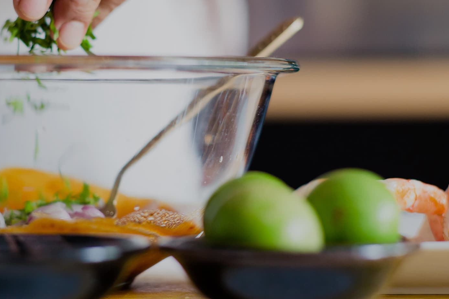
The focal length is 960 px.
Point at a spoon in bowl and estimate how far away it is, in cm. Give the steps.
Pixel: (203, 100)
Opposite edges: (100, 210), (298, 16)
Apparent size = √((298 − 100)² + (210 − 16)²) = 277 px
Physical size ≈ 15.1 cm
Distance from the camera = focal length × physical size / apparent size = 960 × 15.1 / 277 = 52.3 cm
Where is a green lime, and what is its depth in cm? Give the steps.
Pixel: (265, 221)
Opposite edges: (205, 217), (320, 226)
Apparent size = √((320 − 205)² + (226 − 217)²) = 115 px
Physical size ≈ 5.1 cm
Distance from the camera = focal length × physical size / apparent size = 960 × 5.1 / 115 = 42.6 cm
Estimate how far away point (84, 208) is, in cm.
50.6
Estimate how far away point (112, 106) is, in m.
0.506
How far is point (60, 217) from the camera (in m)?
0.497
